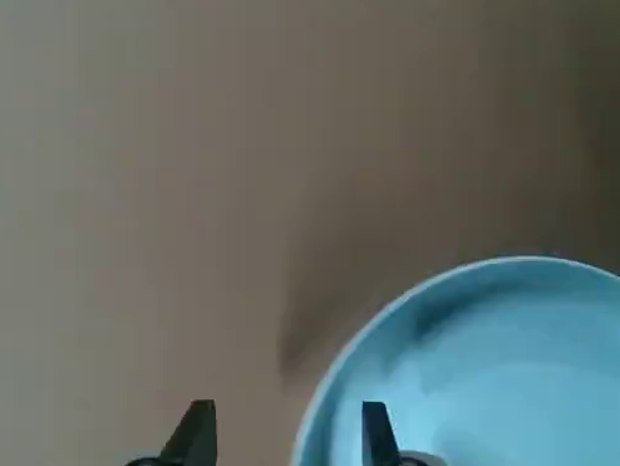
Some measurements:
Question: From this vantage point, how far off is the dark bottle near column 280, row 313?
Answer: I don't see the dark bottle anywhere in the frame.

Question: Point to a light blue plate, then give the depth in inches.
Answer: column 517, row 387, 7.6 inches

